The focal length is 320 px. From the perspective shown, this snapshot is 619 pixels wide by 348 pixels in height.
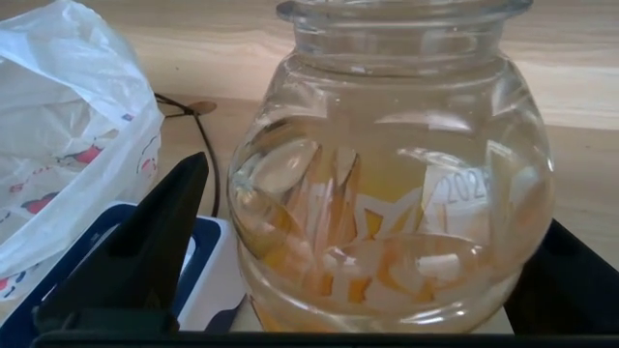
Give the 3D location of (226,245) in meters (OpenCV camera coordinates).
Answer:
(-0.047, 0.041, 0.184)

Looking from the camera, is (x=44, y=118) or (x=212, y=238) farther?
(x=44, y=118)

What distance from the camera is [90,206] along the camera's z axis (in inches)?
8.57

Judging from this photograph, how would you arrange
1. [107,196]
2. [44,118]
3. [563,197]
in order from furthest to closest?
[44,118], [563,197], [107,196]

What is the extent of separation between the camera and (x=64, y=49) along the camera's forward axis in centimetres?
26.2

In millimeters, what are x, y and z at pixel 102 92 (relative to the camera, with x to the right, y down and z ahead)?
(-176, -71, 270)

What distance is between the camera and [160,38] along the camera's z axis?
476mm

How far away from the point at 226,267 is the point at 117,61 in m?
0.197

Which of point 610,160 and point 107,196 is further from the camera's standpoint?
point 610,160

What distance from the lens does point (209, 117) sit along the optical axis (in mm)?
459

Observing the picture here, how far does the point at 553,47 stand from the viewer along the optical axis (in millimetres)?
344

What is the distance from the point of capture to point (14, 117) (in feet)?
1.321

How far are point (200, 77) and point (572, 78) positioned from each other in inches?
19.48

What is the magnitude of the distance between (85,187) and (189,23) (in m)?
0.324

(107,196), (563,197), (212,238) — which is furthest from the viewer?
(563,197)

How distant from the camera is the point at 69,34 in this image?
0.272 metres

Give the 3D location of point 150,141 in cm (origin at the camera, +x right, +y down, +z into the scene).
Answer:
(-12.4, -2.6, 24.9)

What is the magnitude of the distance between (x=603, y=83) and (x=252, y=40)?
1.404 ft

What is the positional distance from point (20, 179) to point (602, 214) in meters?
0.595

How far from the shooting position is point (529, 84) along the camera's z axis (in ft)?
1.222

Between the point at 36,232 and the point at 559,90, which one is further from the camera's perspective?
the point at 559,90

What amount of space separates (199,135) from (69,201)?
0.221 meters

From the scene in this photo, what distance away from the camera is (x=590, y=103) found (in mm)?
367
